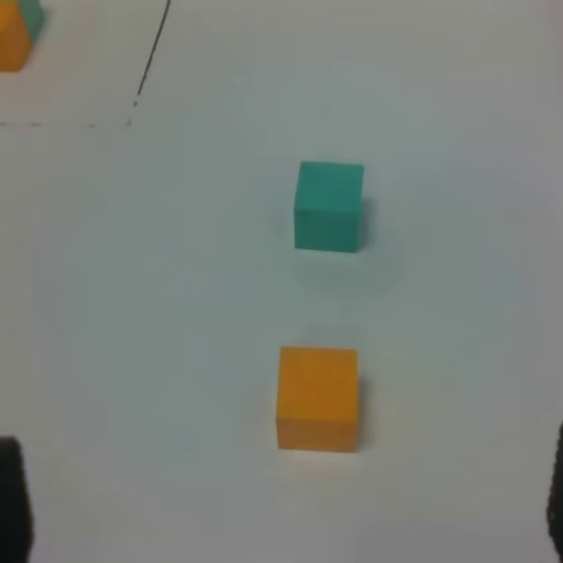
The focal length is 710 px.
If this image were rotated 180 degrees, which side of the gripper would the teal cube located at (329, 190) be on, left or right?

Left.

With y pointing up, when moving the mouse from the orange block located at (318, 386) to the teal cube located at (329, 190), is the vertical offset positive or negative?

Positive.

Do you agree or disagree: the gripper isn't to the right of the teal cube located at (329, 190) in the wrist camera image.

Agree.

